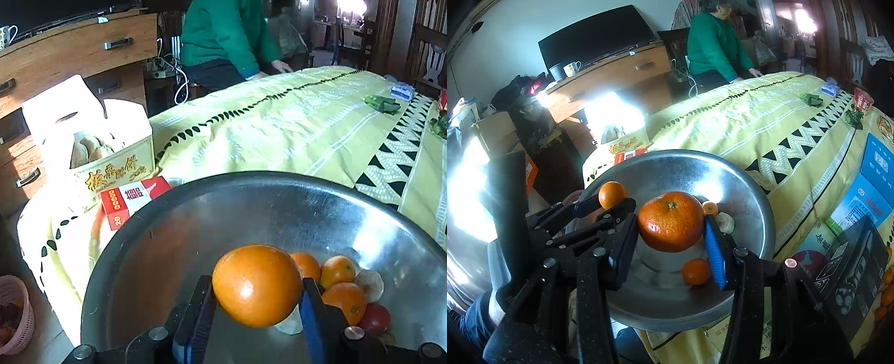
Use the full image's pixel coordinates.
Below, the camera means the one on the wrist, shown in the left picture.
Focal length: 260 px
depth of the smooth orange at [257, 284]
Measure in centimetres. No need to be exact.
The smooth orange at [257, 284] sits about 9 centimeters away.
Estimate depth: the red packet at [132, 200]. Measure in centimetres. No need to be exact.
29 centimeters, roughly.
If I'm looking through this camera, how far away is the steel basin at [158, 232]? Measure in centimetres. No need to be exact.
Approximately 19 centimeters.
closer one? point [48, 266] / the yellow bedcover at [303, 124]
Point [48, 266] is in front.
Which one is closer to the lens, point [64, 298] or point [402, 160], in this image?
Point [64, 298] is closer to the camera.
